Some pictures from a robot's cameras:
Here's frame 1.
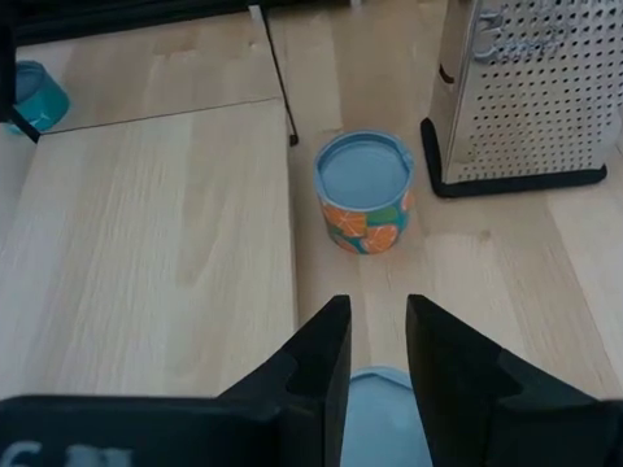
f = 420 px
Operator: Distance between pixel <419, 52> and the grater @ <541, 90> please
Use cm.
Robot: Straight line: 18.5 cm.
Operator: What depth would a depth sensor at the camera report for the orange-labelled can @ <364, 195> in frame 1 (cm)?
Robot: 26.2 cm, roughly.
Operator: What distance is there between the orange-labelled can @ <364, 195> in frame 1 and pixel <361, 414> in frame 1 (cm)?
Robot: Around 12.8 cm.
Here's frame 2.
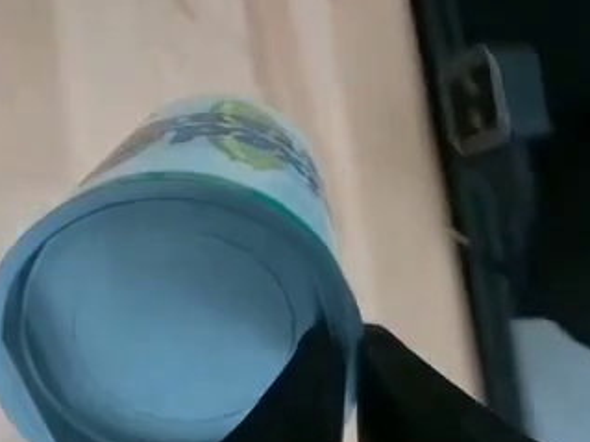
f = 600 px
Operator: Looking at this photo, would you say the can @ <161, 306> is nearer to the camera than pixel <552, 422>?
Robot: yes
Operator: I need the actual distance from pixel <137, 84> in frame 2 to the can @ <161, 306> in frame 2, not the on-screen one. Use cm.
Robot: About 20.8 cm.
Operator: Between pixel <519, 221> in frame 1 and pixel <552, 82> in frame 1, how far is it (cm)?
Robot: That's roughly 9.8 cm.
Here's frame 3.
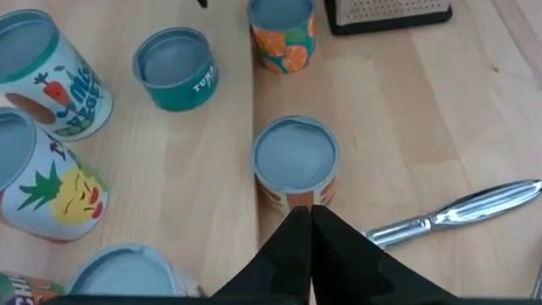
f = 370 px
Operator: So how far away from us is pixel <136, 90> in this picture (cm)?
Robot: Somewhere near 33.3 cm.
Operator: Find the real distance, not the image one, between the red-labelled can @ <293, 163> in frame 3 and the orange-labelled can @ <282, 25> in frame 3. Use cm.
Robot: ~14.4 cm
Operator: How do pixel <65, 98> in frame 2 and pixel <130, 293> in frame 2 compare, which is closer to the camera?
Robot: Pixel <130, 293> in frame 2 is closer.
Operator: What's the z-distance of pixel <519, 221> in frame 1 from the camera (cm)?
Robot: The camera is 29.1 cm from pixel <519, 221> in frame 1.
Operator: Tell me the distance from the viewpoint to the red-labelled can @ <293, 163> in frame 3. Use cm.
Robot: Close to 27.6 cm.
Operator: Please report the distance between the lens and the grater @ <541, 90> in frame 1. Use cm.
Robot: About 23.7 cm.
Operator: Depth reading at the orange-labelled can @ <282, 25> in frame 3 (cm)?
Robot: About 34.6 cm.
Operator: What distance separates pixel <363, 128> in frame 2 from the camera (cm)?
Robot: The depth is 32.8 cm.
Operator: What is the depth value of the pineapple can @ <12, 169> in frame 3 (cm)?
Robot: 21.5 cm or so.
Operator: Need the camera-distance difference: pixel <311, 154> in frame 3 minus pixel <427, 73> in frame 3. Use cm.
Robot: Something like -8.2 cm.
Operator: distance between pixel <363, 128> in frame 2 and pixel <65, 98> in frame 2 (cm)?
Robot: Straight line: 15.3 cm.
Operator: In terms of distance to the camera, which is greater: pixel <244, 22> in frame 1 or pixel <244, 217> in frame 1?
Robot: Pixel <244, 22> in frame 1 lies farther out.
